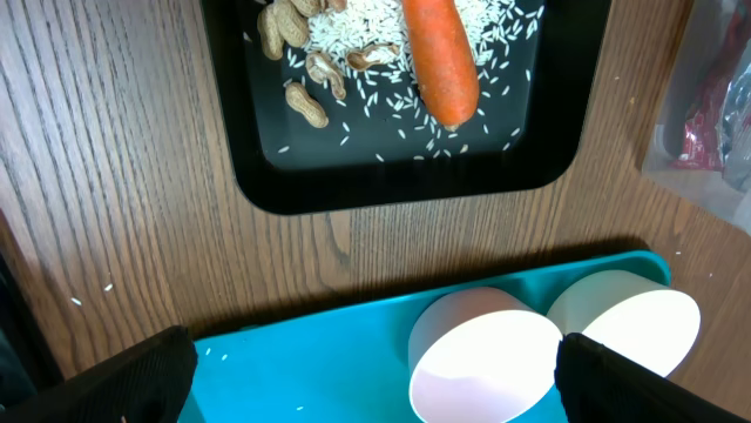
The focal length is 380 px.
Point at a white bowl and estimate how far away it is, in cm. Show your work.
Position in the image: (635, 315)
Edge pixels: (568, 289), (693, 343)
Apparent size = √((693 - 568)² + (343 - 289)²) = 136 px
Actual size ≈ 10.8 cm
Depth = focal length × actual size / apparent size = 380 × 10.8 / 136 = 30.2 cm
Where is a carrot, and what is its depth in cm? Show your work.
Position in the image: (441, 52)
Edge pixels: (416, 66), (471, 55)
Apparent size = √((471 - 416)² + (66 - 55)²) = 56 px
Actual size ≈ 2.8 cm
Depth = focal length × actual size / apparent size = 380 × 2.8 / 56 = 19.0 cm
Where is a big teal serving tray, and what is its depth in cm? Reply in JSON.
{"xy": [313, 368], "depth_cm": 30.1}
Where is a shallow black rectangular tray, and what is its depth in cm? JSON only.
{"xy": [332, 176], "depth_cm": 22.9}
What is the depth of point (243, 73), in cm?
19.5
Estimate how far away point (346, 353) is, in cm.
30.1
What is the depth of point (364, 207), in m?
0.203
